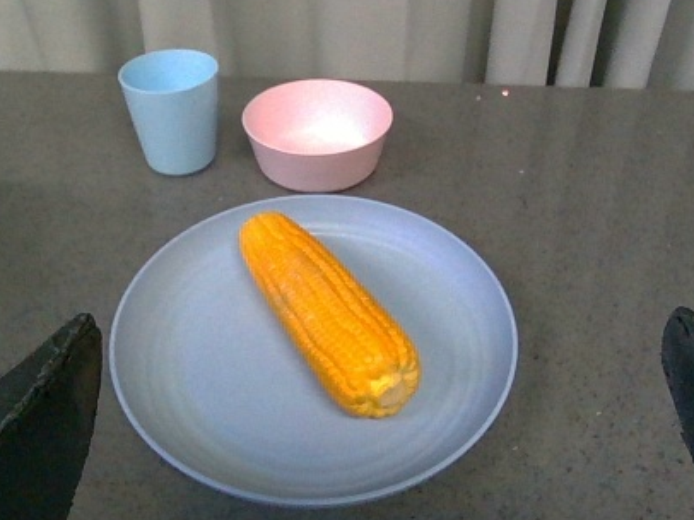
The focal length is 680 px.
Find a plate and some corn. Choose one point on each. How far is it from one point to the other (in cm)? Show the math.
Plate: at (214, 387), depth ≈ 37.5 cm
Corn: at (354, 348), depth ≈ 34.1 cm
Offset across the image ≈ 8.1 cm
Depth offset = 37.5 − 34.1 = 3.4 cm
Total distance = √(offset across the image² + depth offset²) = √(8.1² + 3.4²) = 8.8 cm
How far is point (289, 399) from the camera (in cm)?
36.8
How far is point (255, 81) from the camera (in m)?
0.719
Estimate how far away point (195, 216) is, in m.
0.516
